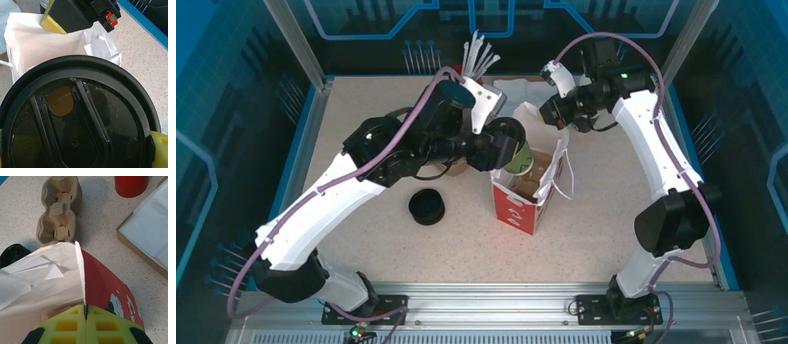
[request] Pixel (39, 17) further away than pixel (163, 71)?
1. No
2. Yes
[reply] 1. No
[request] The takeout coffee located at (75, 127) — depth?
1. 0.089 m
2. 0.041 m
[reply] 1. 0.089 m
[request] camera to pixel (84, 109) distance pls
1. 0.088 m
2. 0.043 m
[reply] 1. 0.088 m
